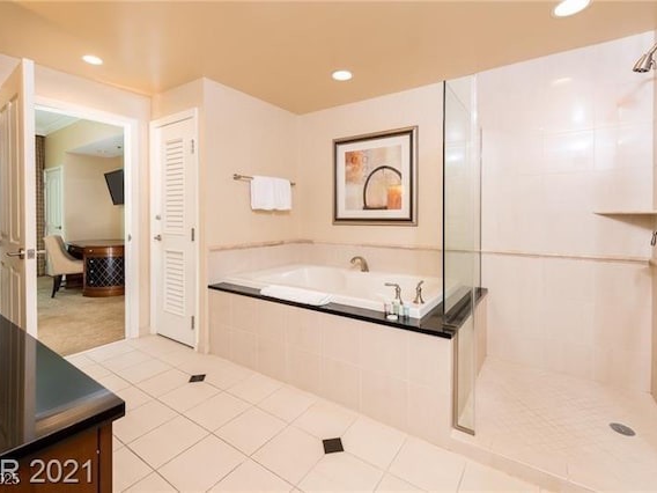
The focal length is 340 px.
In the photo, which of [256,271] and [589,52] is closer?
[589,52]

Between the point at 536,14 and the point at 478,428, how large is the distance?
221cm

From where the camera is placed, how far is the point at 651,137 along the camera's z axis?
2032mm

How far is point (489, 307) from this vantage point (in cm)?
262

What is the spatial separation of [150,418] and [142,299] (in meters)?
1.52

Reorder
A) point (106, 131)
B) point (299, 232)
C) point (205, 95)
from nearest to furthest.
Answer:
point (205, 95), point (299, 232), point (106, 131)

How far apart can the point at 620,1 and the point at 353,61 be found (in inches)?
57.8

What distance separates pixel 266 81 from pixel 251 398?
237 centimetres

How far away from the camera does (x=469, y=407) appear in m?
1.76

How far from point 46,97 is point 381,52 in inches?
96.9

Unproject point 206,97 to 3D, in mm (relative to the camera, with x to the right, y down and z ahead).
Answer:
(-967, -1174, 2675)

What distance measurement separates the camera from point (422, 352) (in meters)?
1.73

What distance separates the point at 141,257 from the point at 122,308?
61.4 inches

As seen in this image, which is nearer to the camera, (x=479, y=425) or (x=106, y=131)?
(x=479, y=425)

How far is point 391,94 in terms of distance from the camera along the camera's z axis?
2.97m

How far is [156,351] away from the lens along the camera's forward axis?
279 centimetres

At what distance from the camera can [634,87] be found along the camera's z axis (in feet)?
6.81

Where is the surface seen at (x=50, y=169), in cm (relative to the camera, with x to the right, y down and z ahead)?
(-492, -136, 596)

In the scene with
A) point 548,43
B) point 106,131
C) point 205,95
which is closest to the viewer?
point 548,43

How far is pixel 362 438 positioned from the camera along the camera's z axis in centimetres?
174

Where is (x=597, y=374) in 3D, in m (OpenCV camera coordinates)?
(1.77, 0.84, 2.24)

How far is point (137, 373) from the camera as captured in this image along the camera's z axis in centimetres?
240

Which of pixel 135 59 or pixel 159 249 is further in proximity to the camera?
pixel 159 249
